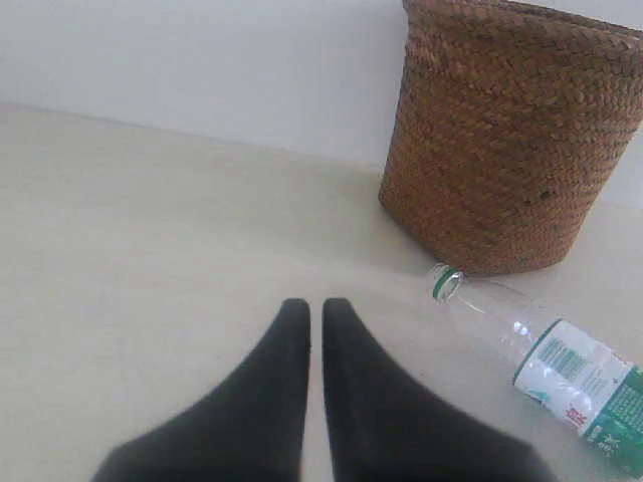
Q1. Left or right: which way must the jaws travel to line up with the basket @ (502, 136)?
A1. right

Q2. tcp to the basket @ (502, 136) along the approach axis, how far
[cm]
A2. roughly 30.8 centimeters

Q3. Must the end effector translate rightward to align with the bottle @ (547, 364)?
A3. yes

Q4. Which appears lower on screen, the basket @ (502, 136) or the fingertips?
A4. the fingertips

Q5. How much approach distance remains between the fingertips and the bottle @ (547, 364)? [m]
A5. roughly 0.196 meters

